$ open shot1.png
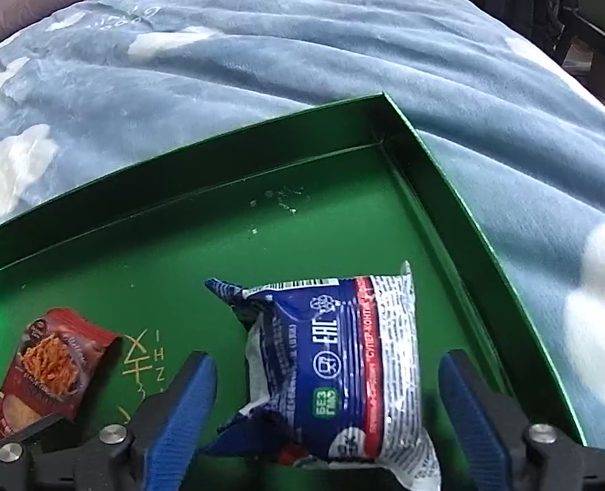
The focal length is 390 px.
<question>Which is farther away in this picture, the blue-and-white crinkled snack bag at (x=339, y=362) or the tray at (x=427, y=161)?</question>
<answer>The tray.</answer>
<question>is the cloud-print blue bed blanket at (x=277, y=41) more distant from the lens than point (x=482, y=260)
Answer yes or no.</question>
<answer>Yes.</answer>
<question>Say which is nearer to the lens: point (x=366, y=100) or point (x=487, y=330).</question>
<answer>Point (x=487, y=330).</answer>
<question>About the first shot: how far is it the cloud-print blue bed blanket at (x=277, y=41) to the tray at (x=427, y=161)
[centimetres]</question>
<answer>20.6cm.</answer>
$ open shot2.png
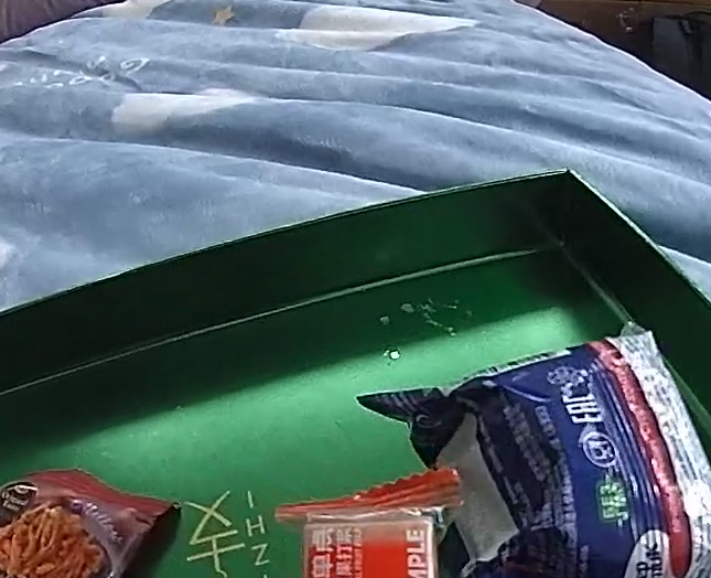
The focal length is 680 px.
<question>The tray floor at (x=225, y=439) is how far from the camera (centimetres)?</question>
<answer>19.7cm.</answer>
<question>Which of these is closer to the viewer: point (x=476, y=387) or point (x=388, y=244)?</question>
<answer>Point (x=476, y=387).</answer>
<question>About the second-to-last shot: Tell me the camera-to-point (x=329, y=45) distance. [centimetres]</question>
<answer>29.1cm.</answer>
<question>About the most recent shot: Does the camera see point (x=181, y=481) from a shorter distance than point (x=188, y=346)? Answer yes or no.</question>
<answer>Yes.</answer>
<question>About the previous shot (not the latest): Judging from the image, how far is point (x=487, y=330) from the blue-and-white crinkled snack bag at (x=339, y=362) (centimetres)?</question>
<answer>7.1cm.</answer>
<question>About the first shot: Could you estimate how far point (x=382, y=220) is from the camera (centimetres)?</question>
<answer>17.9cm.</answer>
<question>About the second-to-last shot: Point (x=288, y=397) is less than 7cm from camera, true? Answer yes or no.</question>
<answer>No.</answer>
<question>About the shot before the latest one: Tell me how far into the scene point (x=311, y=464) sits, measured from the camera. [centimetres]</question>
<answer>10.0cm.</answer>
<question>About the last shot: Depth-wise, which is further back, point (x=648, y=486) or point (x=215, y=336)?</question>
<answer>Point (x=215, y=336).</answer>
